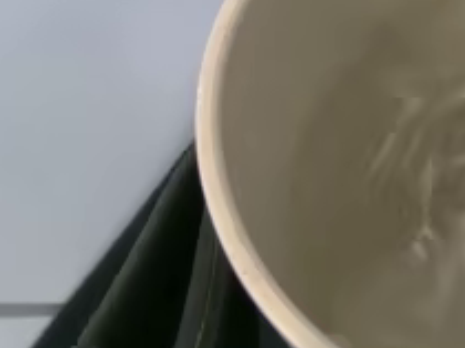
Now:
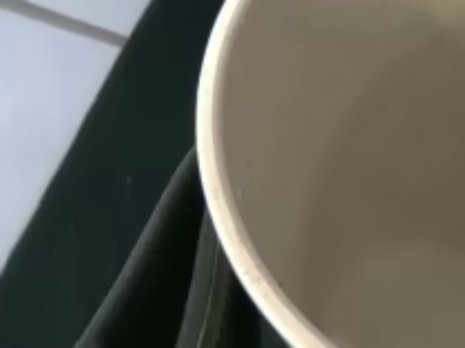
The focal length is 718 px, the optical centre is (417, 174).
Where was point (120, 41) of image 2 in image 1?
[54, 314]
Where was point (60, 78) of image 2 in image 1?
out of view
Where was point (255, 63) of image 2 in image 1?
on the gripper
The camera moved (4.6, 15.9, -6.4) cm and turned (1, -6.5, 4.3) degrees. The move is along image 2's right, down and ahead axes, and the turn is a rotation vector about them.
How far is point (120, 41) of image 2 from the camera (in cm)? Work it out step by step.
Same point in image 1: (54, 314)
Lens distortion: small
Without the rotation = (54, 314) rotated by (-1, 6.5, -4.3) degrees = (161, 343)
Shift in y = 343 - 41 = 302 px
Pixels from centre = 343 - 174 = 169 px
Depth = (focal length * move down - pixels from centre * move ahead) / shift = (718 * 15.9 - 169 * (-6.4)) / 302 = (11416.2 - (-1081.6)) / 302 = 12497.8 / 302 = 41.4 cm
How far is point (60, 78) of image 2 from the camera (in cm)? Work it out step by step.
Same point in image 1: out of view, so can't triangulate
Depth by eye: about 39.9 cm
